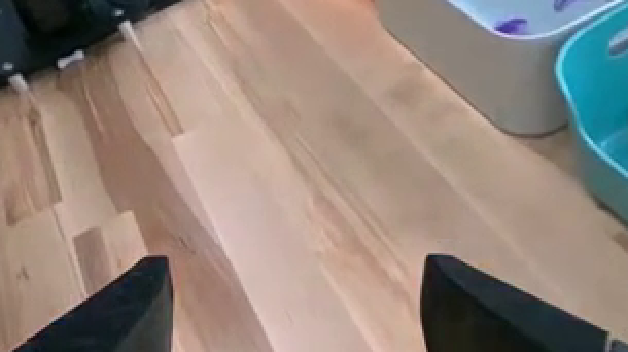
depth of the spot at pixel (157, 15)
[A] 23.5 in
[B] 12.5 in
[A] 23.5 in
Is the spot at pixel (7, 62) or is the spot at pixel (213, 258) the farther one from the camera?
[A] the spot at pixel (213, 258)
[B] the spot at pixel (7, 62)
[B] the spot at pixel (7, 62)
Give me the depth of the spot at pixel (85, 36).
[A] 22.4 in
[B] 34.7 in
[A] 22.4 in
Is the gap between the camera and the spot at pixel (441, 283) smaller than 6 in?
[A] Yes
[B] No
[A] Yes
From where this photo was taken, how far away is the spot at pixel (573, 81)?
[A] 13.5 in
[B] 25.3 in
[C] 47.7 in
[A] 13.5 in
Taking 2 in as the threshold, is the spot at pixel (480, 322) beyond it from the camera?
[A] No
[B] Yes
[B] Yes
